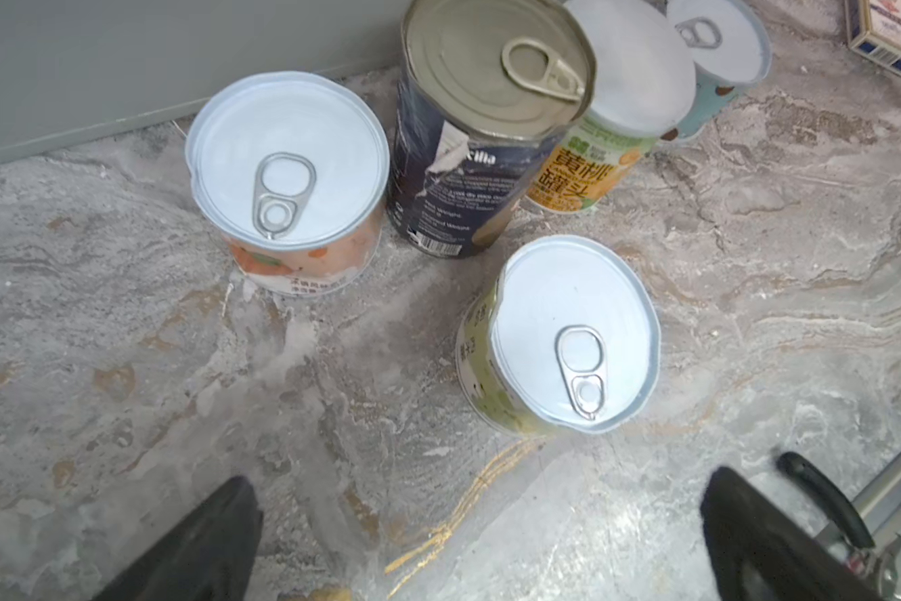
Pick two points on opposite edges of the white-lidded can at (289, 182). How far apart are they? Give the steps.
Real size ≈ 7.1 cm
Opposite edges: (221, 230), (378, 122)
Apparent size = √((378 − 221)² + (230 − 122)²) = 191 px
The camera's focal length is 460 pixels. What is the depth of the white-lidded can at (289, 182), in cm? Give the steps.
Depth = focal length × real size ÷ apparent size = 460 × 7.1 ÷ 191 = 17.1 cm
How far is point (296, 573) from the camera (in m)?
0.18
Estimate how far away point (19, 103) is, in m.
0.19
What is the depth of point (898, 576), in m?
0.25
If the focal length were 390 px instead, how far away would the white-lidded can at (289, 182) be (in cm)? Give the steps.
Depth = focal length × real size ÷ apparent size = 390 × 7.1 ÷ 191 = 14.5 cm
